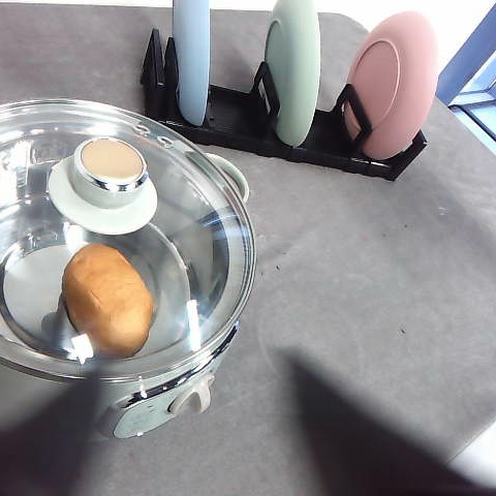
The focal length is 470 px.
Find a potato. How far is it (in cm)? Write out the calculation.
Location: (106, 297)
Edges: (72, 258), (143, 344)
Size in pixels = √((143 − 72)² + (344 − 258)²) = 112 px
True size ≈ 8.3 cm
Distance = focal length × true size ÷ size in pixels = 470 × 8.3 ÷ 112 = 34.8 cm
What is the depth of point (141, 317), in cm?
34.9
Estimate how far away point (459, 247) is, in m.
0.699
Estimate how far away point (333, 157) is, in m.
0.701
